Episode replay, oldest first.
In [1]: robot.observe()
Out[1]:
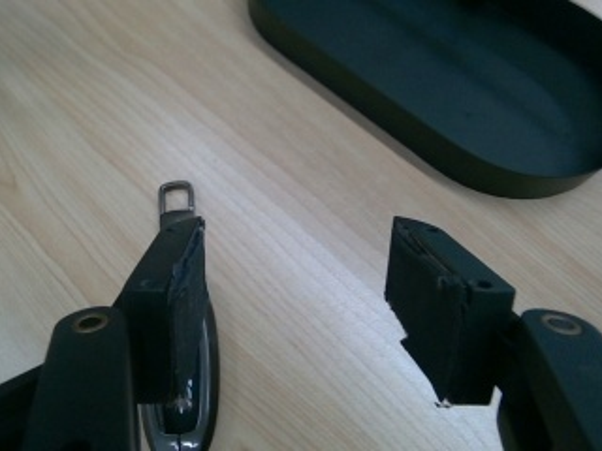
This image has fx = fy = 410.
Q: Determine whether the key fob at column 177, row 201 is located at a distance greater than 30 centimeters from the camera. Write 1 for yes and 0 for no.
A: 0
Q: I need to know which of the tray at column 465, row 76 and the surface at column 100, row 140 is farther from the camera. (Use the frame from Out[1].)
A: The tray at column 465, row 76 is the farther one.
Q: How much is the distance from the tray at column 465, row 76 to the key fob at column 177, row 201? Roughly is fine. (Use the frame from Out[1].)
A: About 22 centimeters apart.
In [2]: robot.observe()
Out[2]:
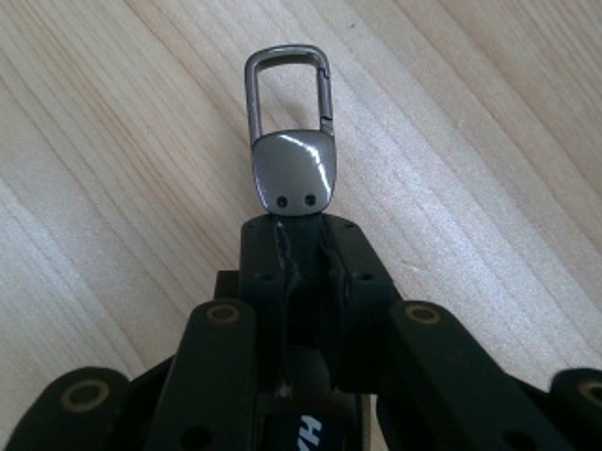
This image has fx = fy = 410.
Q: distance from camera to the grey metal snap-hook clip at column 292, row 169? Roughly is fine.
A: It's about 8 centimeters away.
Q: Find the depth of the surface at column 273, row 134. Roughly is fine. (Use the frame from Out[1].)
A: The depth is 28 centimeters.
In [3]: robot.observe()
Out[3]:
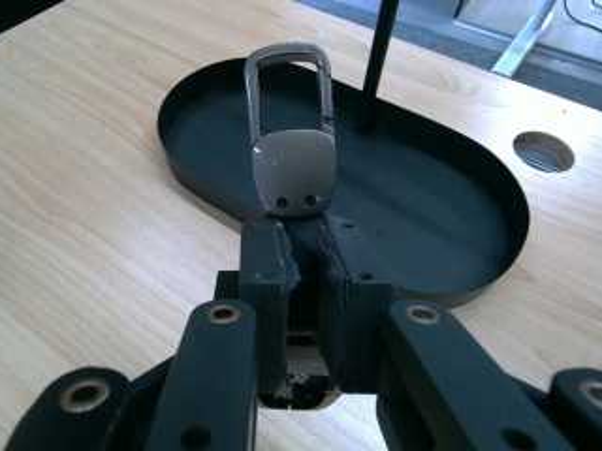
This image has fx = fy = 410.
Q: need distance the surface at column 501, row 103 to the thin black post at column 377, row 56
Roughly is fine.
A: Around 17 centimeters, point to point.
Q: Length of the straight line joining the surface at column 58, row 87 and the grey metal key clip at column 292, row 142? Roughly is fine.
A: Roughly 38 centimeters.
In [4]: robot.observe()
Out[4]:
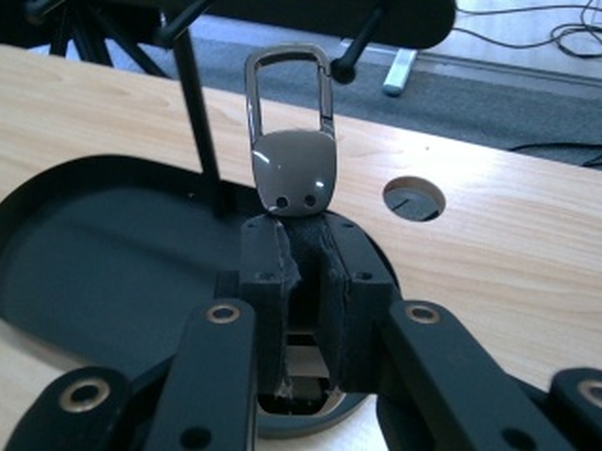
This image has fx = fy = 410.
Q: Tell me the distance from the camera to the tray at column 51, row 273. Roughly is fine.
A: Close to 28 centimeters.
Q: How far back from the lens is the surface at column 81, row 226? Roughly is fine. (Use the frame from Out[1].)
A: 24 centimeters.
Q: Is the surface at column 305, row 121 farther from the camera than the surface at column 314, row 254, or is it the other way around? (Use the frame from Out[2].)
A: The surface at column 305, row 121, it's more distant.
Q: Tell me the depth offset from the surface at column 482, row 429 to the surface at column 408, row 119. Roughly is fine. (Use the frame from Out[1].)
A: By about 4 centimeters.
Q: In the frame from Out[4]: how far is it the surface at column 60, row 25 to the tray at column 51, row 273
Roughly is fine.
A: That's roughly 126 centimeters.
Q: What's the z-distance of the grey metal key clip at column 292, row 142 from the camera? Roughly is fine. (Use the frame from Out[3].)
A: Estimated at 11 centimeters.
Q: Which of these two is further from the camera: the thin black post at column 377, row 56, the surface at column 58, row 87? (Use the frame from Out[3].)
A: The surface at column 58, row 87, by depth.
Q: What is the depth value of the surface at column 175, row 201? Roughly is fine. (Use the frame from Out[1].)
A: 25 centimeters, roughly.
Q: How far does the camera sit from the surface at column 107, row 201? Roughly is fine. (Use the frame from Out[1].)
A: It's roughly 25 centimeters from the lens.
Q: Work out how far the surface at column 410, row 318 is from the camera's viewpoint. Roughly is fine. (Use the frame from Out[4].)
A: Around 7 centimeters.
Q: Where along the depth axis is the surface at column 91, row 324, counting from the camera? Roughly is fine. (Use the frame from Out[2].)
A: I'd estimate 12 centimeters.
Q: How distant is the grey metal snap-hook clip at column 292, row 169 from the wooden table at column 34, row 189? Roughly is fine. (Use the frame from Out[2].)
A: They're about 9 centimeters apart.
